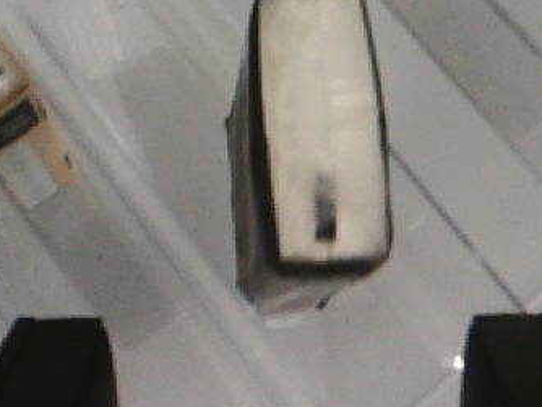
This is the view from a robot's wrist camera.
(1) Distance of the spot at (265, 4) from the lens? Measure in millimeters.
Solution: about 155mm
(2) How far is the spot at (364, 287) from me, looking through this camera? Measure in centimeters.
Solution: about 29.6cm
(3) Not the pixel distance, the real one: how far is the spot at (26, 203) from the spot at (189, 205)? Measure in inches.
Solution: about 2.3in
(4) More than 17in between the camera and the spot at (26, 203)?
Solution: no
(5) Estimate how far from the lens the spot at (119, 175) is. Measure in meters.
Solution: about 0.297m
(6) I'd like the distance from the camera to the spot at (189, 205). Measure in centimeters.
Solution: about 29.7cm
